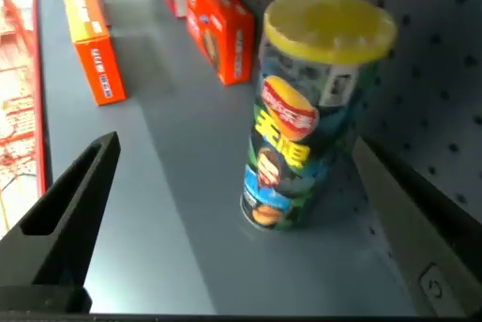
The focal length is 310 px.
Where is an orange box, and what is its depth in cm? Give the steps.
Pixel: (90, 35)
Opposite edges: (75, 46), (110, 37)
Apparent span = sqrt((110 - 75)^2 + (46 - 37)^2) = 36 px
Real span: about 4.1 cm
Depth = focal length * real span / apparent span = 310 * 4.1 / 36 = 35.3 cm
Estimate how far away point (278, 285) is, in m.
0.291
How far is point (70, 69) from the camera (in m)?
0.502
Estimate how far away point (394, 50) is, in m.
0.227
